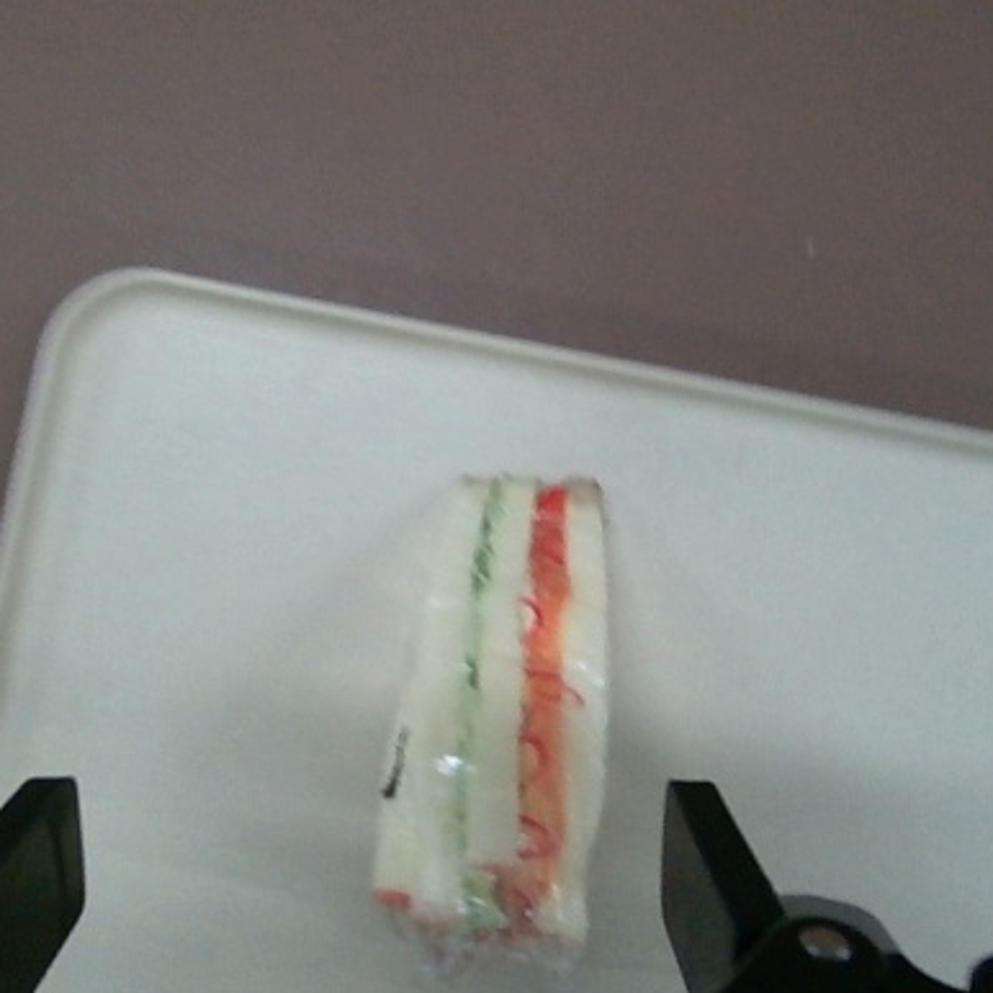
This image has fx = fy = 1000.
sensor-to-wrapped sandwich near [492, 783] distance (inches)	10.6
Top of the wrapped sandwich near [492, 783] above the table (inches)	2.4
